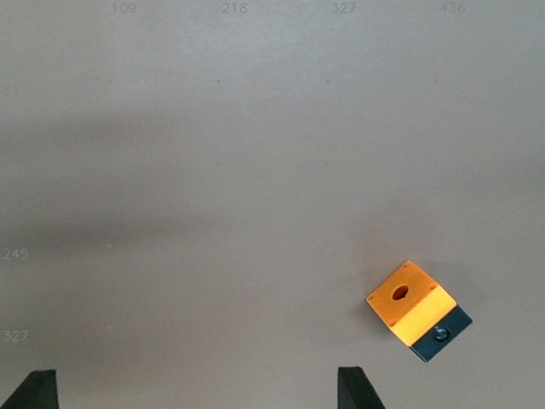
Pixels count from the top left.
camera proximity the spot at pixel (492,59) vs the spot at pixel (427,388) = the spot at pixel (492,59)
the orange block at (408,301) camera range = 53.8 cm
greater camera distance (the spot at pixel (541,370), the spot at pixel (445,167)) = the spot at pixel (541,370)
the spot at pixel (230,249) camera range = 54.7 cm
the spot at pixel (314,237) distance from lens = 56.1 cm
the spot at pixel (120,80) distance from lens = 47.5 cm
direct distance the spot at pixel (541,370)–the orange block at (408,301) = 27.9 cm
